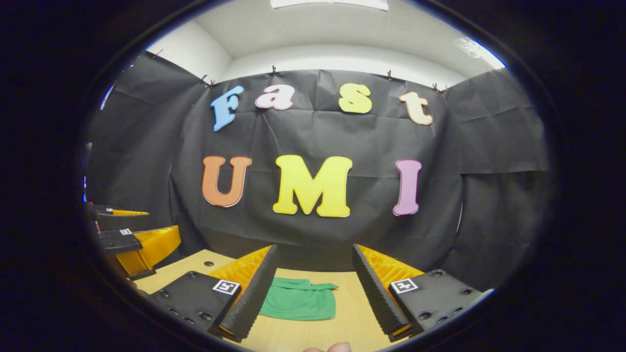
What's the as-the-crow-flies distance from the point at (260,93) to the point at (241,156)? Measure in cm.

48.6 cm.

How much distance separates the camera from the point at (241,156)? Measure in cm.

74.8 cm.

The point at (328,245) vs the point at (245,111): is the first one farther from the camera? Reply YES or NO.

NO.

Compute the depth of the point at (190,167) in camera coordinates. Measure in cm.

73.5 cm.

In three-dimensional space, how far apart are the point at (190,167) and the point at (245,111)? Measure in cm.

51.0 cm.

